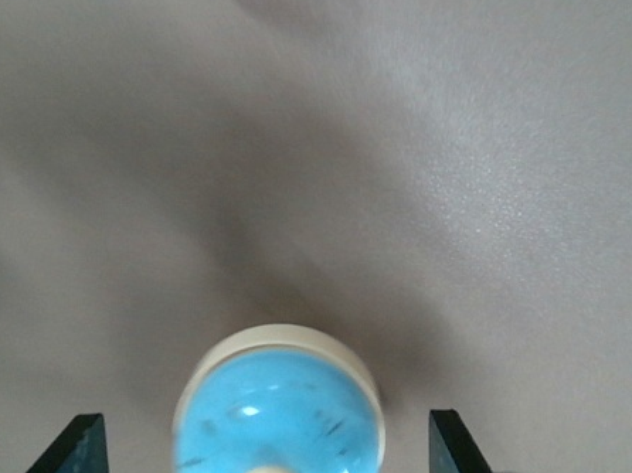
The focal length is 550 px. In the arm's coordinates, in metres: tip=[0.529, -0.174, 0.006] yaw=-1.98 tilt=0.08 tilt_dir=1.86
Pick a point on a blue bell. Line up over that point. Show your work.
Blue bell: at (278, 448)
Where the gripper would land: (267, 421)
Error right in the picture ≈ 0.007 m
Error up in the picture ≈ 0.009 m (measured parallel to the ground, though from here the point appears below the landing spot)
Picture right, in the arm's axes = (cos(yaw), sin(yaw)) = (cos(-1.98), sin(-1.98)) = (-0.398, -0.917)
Picture up, in the arm's axes = (-sin(yaw), cos(yaw)) = (0.917, -0.398)
Move = error right × picture right + error up × picture up = 0.007 × (-0.398, -0.917) + 0.009 × (0.917, -0.398) = (0.005, -0.010) m
New position = tip + move = (0.529, -0.174) + (0.005, -0.010) = (0.534, -0.184) m
Distance to move = √(0.005² + (-0.010)²) = 0.011 m
Lined up to begin with (within 0.02 m)? 0.011 < 0.02, so yes
